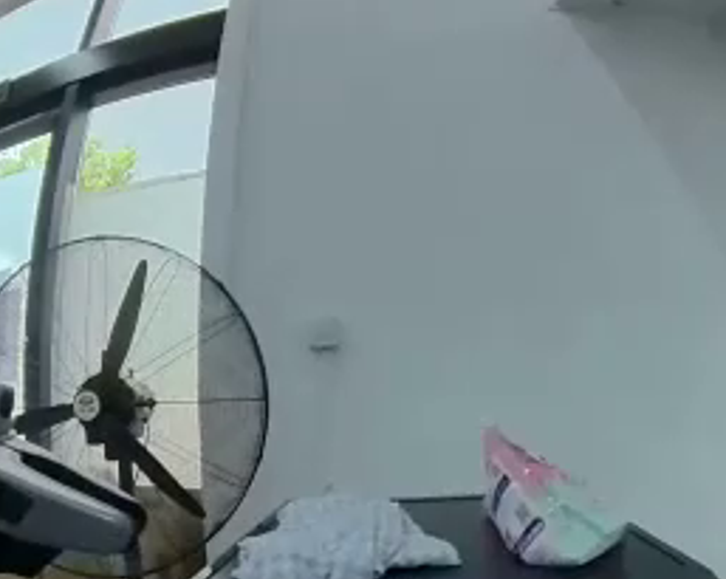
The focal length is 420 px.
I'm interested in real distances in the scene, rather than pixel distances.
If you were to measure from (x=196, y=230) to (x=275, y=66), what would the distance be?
24.88 inches

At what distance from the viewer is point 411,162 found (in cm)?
123.3

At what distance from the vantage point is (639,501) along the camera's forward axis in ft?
3.05

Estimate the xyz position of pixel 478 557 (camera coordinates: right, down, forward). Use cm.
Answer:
(14.1, 32.3, 44.2)

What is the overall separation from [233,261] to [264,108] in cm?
50.2

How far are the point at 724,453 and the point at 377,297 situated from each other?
110.3 cm

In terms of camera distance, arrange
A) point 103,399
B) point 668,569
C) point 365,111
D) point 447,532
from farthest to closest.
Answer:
point 365,111 → point 103,399 → point 447,532 → point 668,569

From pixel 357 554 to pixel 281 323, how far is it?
0.81 meters

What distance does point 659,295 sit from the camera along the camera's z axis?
1062 mm

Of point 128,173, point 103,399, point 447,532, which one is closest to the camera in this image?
point 447,532

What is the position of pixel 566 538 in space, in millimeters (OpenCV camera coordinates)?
(223, 264, 383)

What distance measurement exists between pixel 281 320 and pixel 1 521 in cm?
100.4

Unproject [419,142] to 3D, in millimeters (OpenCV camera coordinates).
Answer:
(159, -429, 1245)

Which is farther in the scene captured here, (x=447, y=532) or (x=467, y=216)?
(x=467, y=216)

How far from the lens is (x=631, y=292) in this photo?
107.3cm

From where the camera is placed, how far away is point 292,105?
132.6cm

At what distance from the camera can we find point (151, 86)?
1799 millimetres

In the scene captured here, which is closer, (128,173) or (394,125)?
(394,125)

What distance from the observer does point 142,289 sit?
912 millimetres

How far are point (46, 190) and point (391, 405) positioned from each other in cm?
177.0

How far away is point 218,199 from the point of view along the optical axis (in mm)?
1258

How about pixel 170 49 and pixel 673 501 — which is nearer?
pixel 673 501

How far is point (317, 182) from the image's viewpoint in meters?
1.25
